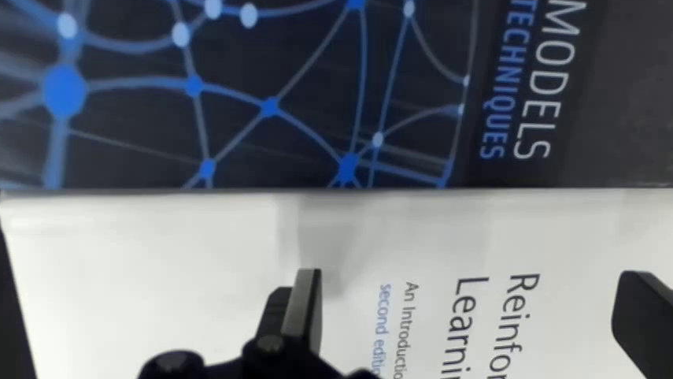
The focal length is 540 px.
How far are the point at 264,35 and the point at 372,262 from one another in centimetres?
7.5

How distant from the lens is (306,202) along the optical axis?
0.496 feet

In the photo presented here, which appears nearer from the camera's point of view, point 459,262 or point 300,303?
point 300,303

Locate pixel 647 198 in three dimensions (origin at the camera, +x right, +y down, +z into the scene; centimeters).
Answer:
(10.3, 0.3, 17.4)

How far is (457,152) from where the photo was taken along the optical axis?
0.471ft

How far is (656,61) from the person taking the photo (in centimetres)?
14.6

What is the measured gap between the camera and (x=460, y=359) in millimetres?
189

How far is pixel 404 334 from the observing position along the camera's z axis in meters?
0.179

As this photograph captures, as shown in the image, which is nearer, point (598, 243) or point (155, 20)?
point (155, 20)

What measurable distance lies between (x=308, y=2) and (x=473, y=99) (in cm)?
4.8

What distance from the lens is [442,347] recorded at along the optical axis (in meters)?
0.185

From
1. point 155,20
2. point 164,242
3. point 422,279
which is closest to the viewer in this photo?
point 155,20

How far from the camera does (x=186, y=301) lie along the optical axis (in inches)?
6.20

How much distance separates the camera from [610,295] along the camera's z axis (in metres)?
0.191

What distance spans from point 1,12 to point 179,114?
0.123 ft

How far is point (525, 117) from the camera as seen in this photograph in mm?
144

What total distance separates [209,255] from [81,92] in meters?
0.055

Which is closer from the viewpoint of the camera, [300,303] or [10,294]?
[300,303]

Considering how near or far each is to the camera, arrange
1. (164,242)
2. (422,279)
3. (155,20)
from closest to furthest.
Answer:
(155,20), (164,242), (422,279)

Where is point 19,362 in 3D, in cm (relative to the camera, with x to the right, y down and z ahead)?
(-11.5, 6.3, 19.8)

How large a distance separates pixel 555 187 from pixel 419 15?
6.6 cm

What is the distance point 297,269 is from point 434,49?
0.074 metres

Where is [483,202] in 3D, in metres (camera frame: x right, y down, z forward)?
(0.045, 0.004, 0.163)
